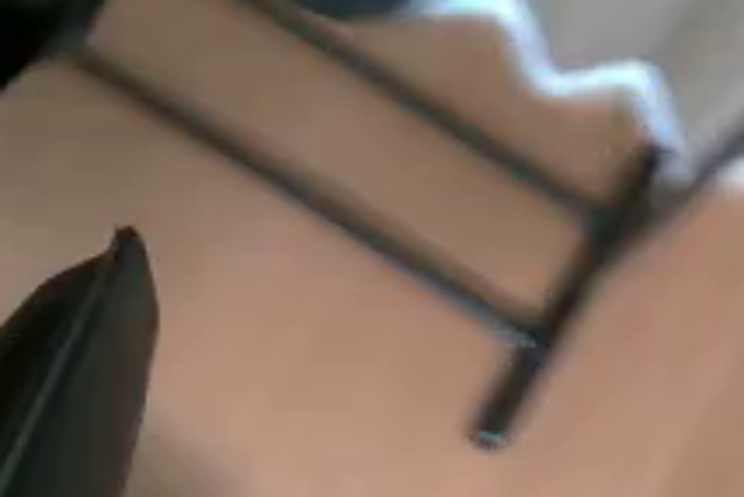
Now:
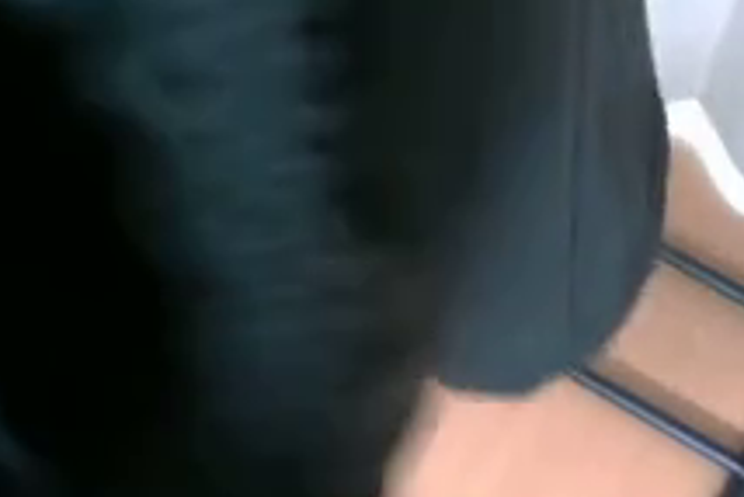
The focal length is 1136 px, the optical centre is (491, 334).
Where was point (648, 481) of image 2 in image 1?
[441, 353]
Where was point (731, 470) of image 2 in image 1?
[520, 343]
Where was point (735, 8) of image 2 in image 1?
out of view
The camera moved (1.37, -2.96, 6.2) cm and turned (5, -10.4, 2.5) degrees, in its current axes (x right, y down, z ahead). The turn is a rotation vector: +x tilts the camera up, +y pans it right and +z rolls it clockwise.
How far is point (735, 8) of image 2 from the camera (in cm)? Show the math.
Same point in image 1: out of view, so can't triangulate
Estimated depth ≈ 104.1 cm
